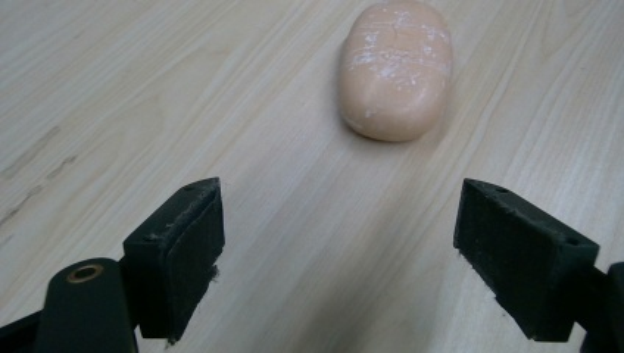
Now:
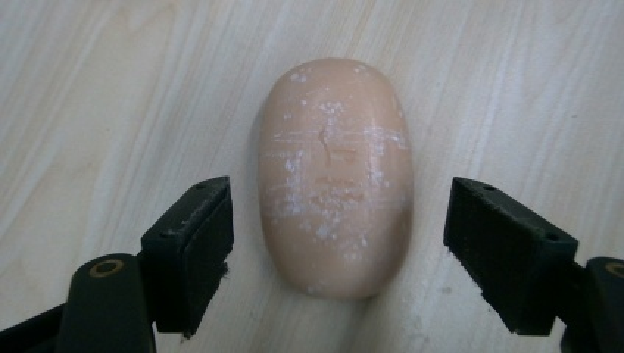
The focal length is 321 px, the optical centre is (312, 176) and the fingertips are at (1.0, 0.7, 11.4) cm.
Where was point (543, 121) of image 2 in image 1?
[557, 68]
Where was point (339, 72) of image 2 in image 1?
[409, 2]
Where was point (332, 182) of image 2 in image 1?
[396, 48]
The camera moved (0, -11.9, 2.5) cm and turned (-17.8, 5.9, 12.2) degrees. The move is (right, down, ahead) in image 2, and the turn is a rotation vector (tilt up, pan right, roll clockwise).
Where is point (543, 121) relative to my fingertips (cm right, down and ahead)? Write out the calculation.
Same point in image 1: (557, 68)
Lens distortion: small
With the camera's turn undone = (557, 68) rotated by (17.8, -5.9, -12.2) degrees = (508, -103)
Disparity in y = -103 − 121 = -224 px
Pixels from centre = -103 − 176 = -279 px
Depth = (focal length × move down − pixels from centre × move ahead) ÷ disparity = (321 × (-11.9) − (-279) × 2.5) ÷ (-224) = (-3819.9 − (-697.5)) ÷ (-224) = -3122.4 ÷ (-224) = 13.9 cm
Right of the camera ≈ 10.2 cm
Down from the camera ≈ -2.4 cm
Offset = (right, down, depth) − fingertips = (10.2, -2.4, 13.9) − (1.0, 0.7, 11.4) = (9.2, -3.1, 2.5) cm
Would closing now pinch that exact spot? no
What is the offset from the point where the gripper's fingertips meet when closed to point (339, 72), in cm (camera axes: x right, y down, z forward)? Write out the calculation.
Same point in image 1: (409, 2)
Lens distortion: small
With the camera's turn undone = (409, 2) rotated by (17.8, -5.9, -12.2) degrees = (335, -172)
Disparity in y = -172 − 72 = -244 px
Pixels from centre = -172 − 176 = -348 px
Depth = (focal length × move down − pixels from centre × move ahead) ÷ disparity = (321 × (-11.9) − (-348) × 2.5) ÷ (-244) = (-3819.9 − (-870)) ÷ (-244) = -2949.9 ÷ (-244) = 12.1 cm
Right of the camera = (x − centre x) × depth ÷ focal length = (339 − 312) × 12.1 ÷ 321 = 1.0 cm
Down from the camera = (y − centre y) × depth ÷ focal length = (72 − 176) × 12.1 ÷ 321 = -3.9 cm
Offset = (right, down, depth) − fingertips = (1.0, -3.9, 12.1) − (1.0, 0.7, 11.4) = (0.0, -4.6, 0.7) cm
Would closing now pinch that exact spot? no
